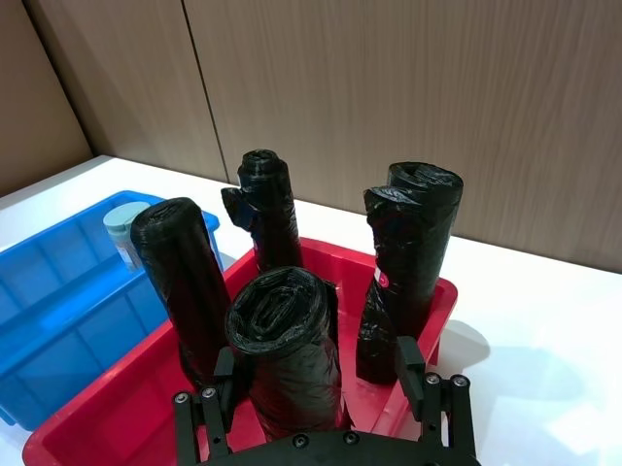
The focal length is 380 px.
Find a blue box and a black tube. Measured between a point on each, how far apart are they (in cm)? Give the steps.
Blue box: at (56, 274), depth ≈ 43.1 cm
Black tube: at (169, 233), depth ≈ 21.4 cm
Difference across the image ≈ 21.4 cm
Depth difference = 43.1 - 21.4 = 21.7 cm
Total distance = √(difference across the image² + depth difference²) = √(21.4² + 21.7²) = 30.5 cm
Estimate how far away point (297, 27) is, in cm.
42.5
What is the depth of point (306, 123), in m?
0.488
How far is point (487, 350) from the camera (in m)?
0.316
